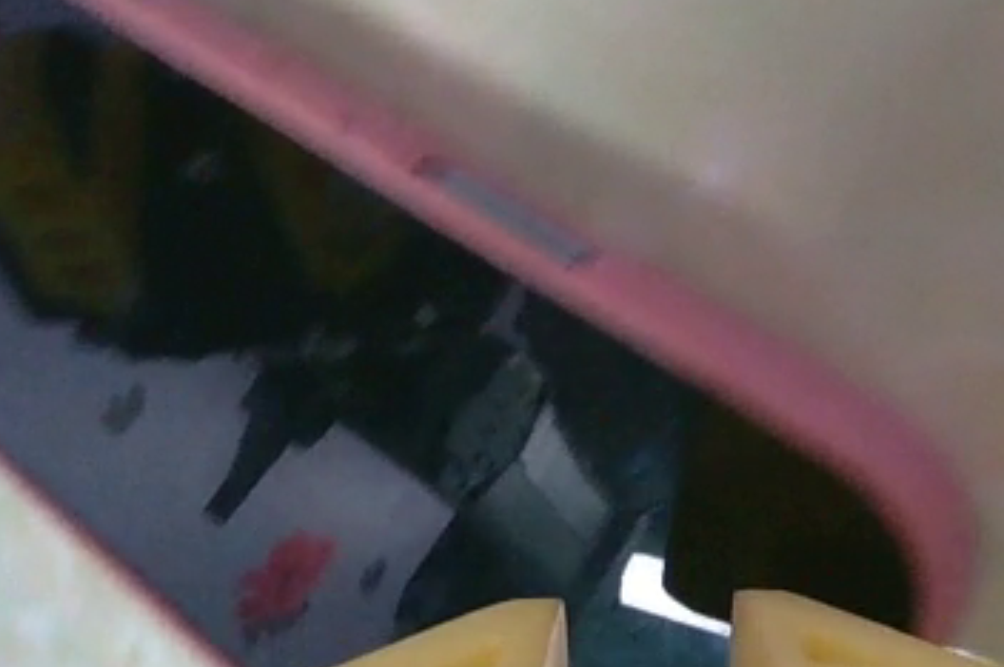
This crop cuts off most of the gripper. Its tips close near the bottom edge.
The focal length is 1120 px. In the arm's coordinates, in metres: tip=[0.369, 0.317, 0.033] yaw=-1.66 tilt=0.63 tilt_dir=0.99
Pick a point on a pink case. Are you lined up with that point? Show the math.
Pink case: pixel (837, 434)
Where the gripper would land if lowered vertically: (692, 611)
Offset right in the image ≈ 0.012 m
Offset up in the image ≈ 0.018 m
Image right, in the arm's axes = (cos(yaw), sin(yaw)) = (cos(-1.66), sin(-1.66)) = (-0.089, -0.996)
Image up, in the arm's axes = (-sin(yaw), cos(yaw)) = (0.996, -0.089)
Move = offset right × image right + offset up × image up = 0.012 × (-0.089, -0.996) + 0.018 × (0.996, -0.089) = (0.017, -0.014) m
New position = tip + move = (0.369, 0.317) + (0.017, -0.014) = (0.386, 0.303) m
Distance to move = √(0.017² + (-0.014)²) = 0.022 m
Lined up (within 0.02 m)? 0.022 ≥ 0.02, so no
